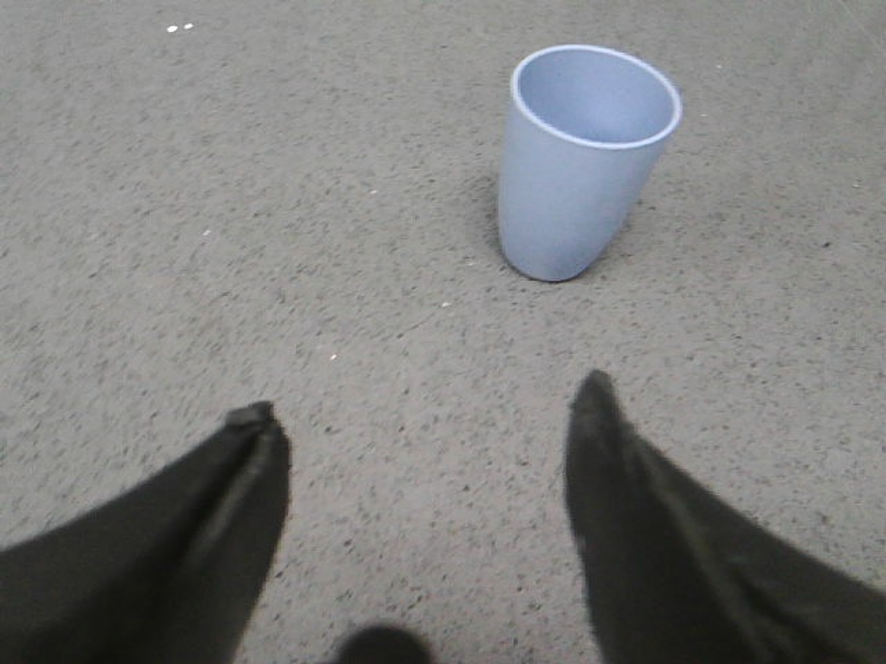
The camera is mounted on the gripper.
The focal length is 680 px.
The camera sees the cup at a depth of 35 cm.
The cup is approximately 7 cm in width.
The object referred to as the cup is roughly 12 cm long.
